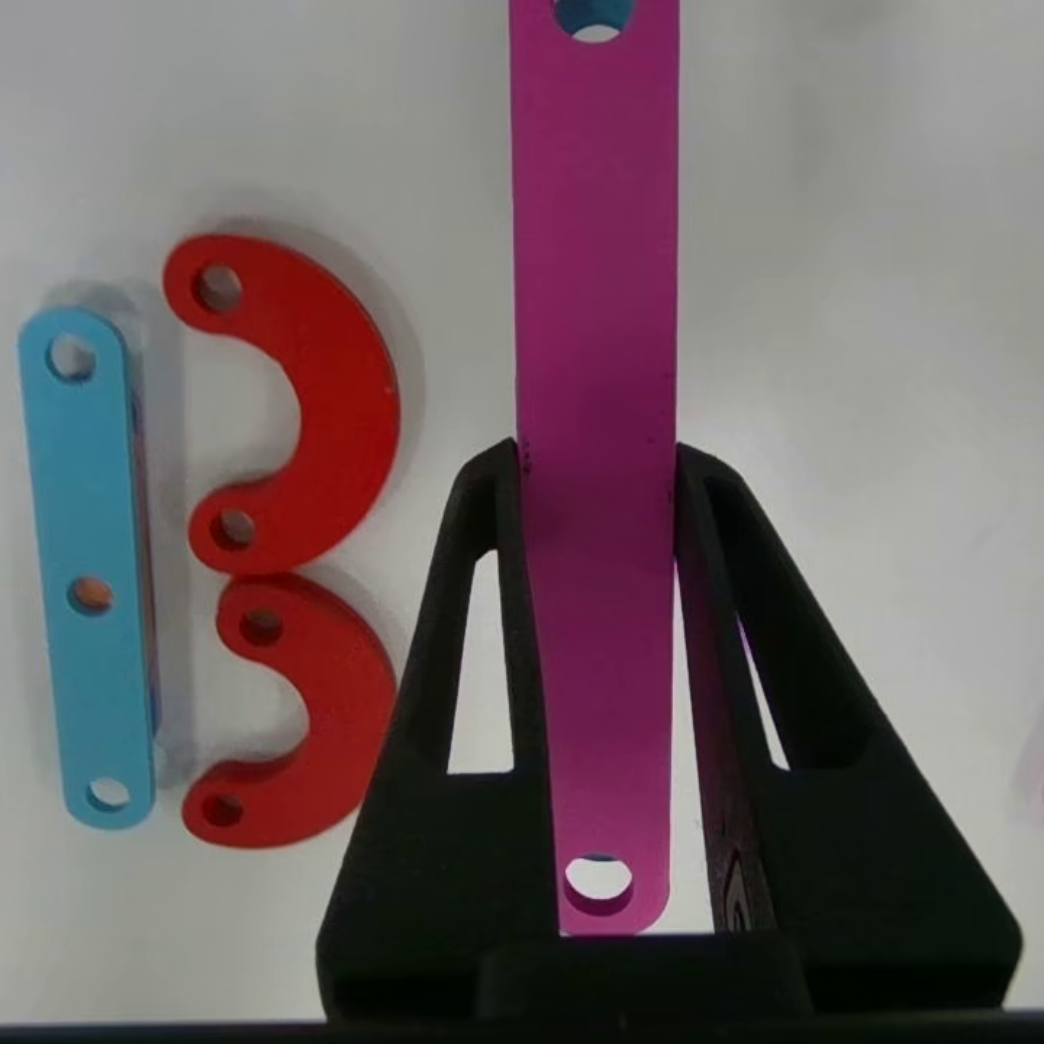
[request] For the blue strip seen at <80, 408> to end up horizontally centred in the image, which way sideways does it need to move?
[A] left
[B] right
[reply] B
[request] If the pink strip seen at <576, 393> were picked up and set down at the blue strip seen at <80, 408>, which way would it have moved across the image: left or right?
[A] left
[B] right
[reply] A
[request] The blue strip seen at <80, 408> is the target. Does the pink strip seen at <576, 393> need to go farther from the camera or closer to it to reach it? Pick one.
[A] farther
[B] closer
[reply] A
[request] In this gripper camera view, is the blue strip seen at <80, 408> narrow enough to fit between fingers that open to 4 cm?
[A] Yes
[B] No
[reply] A
